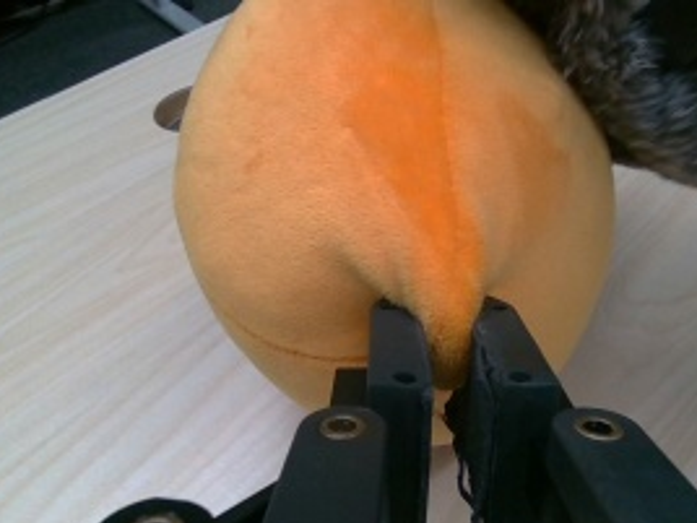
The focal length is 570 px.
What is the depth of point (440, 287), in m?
0.089
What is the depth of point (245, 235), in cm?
9.9
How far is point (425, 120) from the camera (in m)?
0.089
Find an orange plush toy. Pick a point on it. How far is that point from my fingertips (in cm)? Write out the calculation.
Where the fingertips would meet: pixel (438, 350), depth ≈ 11.4 cm
Orange plush toy: pixel (396, 167), depth ≈ 8.8 cm
Ahead = object depth - fingertip depth = 8.8 - 11.4 = -2.6 cm
Right of the fingertips ≈ -0.9 cm
Down from the fingertips ≈ -3.0 cm
Straight-line distance = √(ahead² + right² + down²) = √((-2.6)² + (-0.9)² + (-3.0)²) = 4.1 cm
